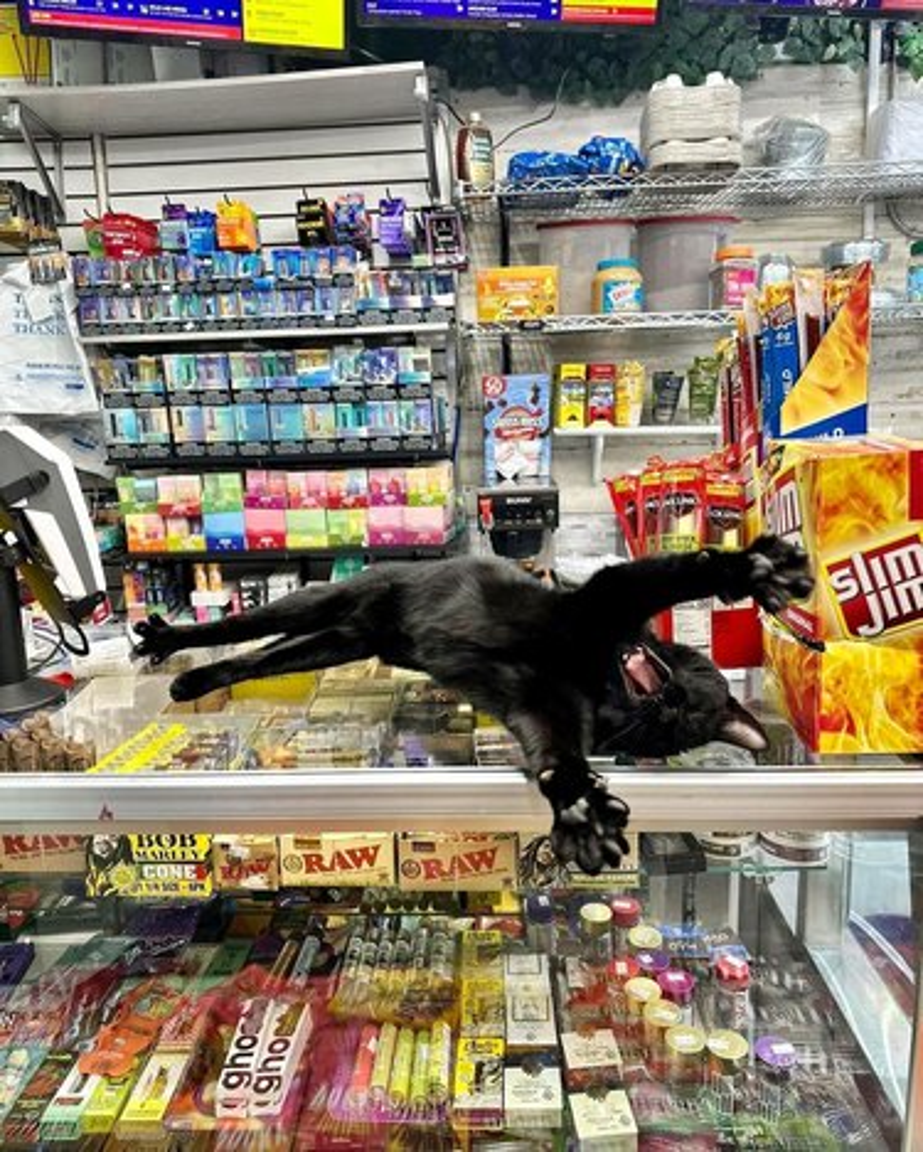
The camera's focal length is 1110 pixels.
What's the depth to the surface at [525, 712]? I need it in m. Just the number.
1.26
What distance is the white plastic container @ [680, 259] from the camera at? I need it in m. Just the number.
2.94
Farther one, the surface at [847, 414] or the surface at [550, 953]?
surface at [550, 953]
